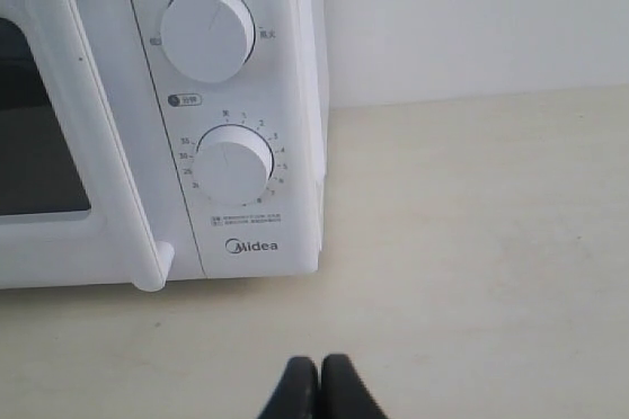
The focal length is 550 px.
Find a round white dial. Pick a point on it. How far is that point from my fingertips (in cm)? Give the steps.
Where the fingertips would meet: at (316, 393), depth ≈ 12.0 cm
Round white dial: at (206, 34), depth ≈ 27.9 cm
Forward = object depth - fingertip depth = 27.9 - 12.0 = 15.9 cm
Right of the fingertips ≈ -5.5 cm
Down from the fingertips ≈ -13.8 cm
Distance = √(forward² + right² + down²) = √(15.9² + (-5.5)² + (-13.8)²) = 21.8 cm
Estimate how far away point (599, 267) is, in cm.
40.2
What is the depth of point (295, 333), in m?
0.373
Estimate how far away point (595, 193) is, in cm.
48.2
